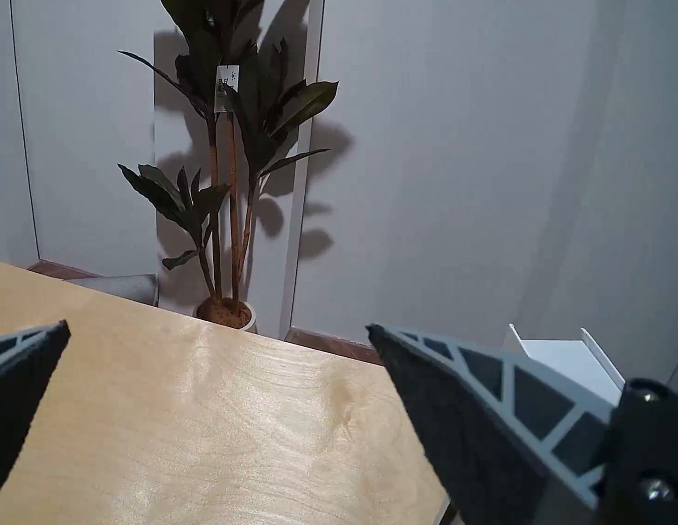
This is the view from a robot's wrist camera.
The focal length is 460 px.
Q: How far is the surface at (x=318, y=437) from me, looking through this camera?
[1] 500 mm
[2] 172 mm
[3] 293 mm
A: [1] 500 mm
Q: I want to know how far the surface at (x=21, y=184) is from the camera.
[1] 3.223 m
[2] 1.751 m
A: [2] 1.751 m
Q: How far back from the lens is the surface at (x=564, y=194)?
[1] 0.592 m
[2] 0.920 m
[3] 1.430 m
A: [3] 1.430 m
